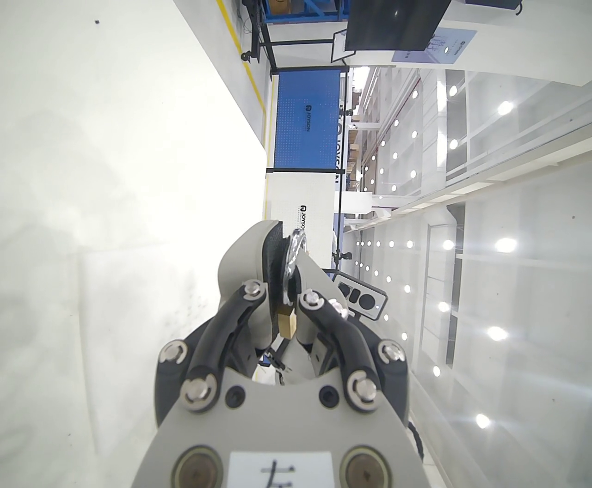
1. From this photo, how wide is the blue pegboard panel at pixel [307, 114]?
Around 0.883 metres.
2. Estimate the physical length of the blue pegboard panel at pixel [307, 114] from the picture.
Around 1.410 metres.
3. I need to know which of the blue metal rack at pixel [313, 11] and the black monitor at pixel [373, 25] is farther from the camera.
The blue metal rack.
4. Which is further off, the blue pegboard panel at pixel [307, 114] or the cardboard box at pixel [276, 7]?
The blue pegboard panel.
